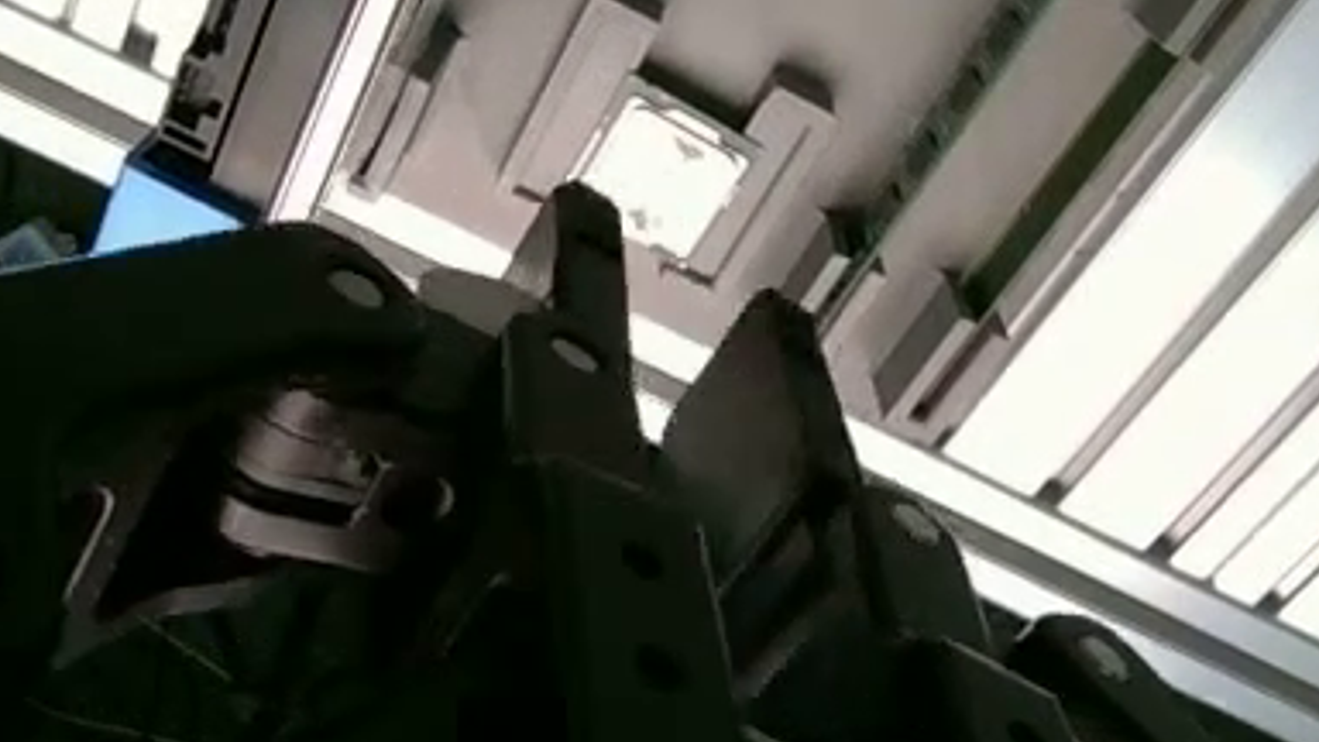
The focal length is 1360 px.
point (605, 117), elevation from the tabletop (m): 0.017
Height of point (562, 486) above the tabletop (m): 0.251
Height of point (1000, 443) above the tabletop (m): 0.000
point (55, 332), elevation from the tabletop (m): 0.252
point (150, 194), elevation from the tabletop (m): 0.157
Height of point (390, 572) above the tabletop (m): 0.242
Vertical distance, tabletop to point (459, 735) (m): 0.269
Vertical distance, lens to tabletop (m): 0.328
